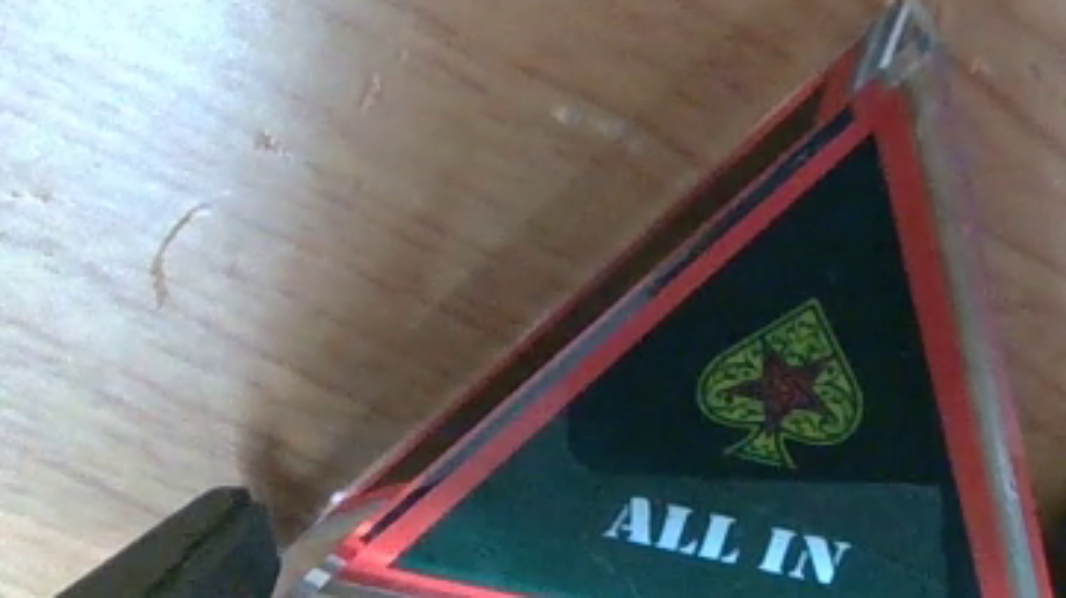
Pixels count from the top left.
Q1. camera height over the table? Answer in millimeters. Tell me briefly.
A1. The camera is at 77 mm.

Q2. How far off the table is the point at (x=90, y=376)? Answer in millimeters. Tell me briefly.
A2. It's 0 mm up.

